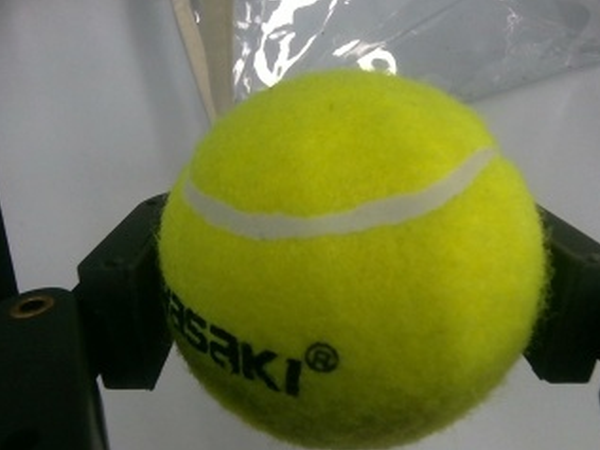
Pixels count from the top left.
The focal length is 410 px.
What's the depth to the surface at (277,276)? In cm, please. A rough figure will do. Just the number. 6
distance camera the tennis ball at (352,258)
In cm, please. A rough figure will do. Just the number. 6
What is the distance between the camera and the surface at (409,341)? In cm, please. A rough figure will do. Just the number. 6
